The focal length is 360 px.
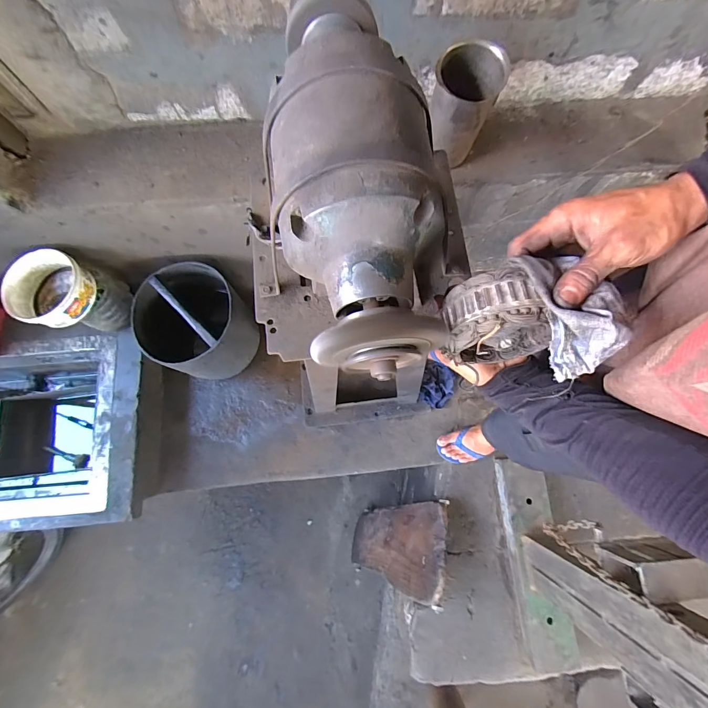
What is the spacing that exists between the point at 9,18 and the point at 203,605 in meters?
2.289

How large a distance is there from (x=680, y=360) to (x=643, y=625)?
65.8 cm

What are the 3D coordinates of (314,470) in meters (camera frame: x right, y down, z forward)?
(-0.132, 0.393, 1.204)

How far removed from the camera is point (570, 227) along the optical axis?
0.294 meters

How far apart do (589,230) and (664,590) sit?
0.685 meters

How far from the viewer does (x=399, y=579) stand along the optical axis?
1.246 meters

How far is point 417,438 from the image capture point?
3.989 ft

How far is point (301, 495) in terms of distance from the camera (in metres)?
1.997

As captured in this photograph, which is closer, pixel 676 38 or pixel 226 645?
pixel 676 38

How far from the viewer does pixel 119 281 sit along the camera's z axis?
3.861 feet

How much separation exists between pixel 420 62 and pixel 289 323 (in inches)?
26.29

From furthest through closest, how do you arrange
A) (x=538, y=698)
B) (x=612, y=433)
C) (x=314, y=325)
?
1. (x=538, y=698)
2. (x=314, y=325)
3. (x=612, y=433)

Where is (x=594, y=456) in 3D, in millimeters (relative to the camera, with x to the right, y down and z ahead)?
(220, 94, 327)

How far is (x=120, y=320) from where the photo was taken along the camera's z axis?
3.701 feet

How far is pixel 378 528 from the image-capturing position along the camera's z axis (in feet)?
5.194

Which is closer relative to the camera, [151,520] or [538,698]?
[538,698]

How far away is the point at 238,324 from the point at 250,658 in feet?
5.974

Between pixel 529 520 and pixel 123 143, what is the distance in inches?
59.35

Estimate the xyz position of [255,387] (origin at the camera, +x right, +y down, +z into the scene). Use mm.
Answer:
(-355, 120, 1291)

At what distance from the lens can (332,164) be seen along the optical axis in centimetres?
28.2

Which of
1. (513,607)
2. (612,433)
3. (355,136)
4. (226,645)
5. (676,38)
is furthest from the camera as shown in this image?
(226,645)

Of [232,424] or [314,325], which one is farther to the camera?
[232,424]

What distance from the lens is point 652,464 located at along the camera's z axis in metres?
0.293
